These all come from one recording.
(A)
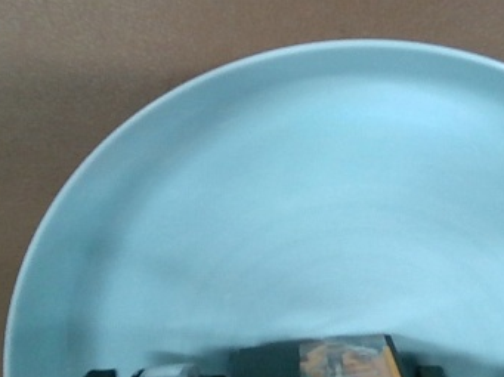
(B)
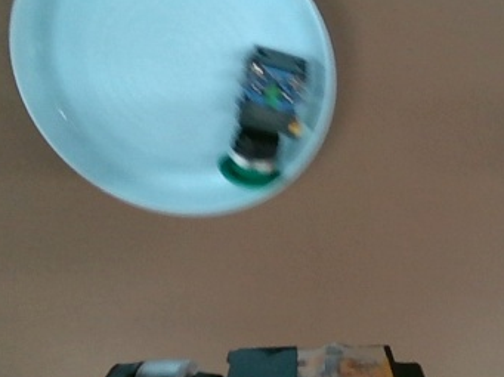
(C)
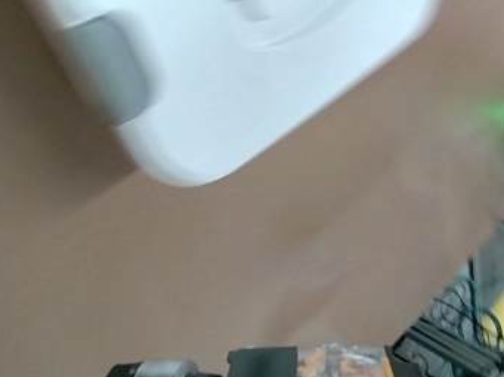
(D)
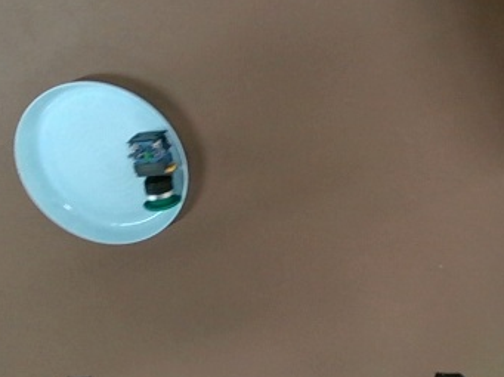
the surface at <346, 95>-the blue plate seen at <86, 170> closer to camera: The surface at <346, 95>
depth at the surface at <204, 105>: 58.2 cm
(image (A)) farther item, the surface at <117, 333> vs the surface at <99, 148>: The surface at <117, 333>
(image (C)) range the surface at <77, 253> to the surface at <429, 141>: 56.9 cm
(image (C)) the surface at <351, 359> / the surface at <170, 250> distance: 49.6 cm
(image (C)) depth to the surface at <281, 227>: 72.6 cm
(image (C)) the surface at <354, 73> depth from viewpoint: 48.6 cm
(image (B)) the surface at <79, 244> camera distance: 43.2 cm
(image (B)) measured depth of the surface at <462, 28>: 31.4 cm
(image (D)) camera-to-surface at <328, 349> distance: 69.1 cm
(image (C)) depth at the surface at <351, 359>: 14.2 cm
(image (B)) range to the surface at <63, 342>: 48.8 cm
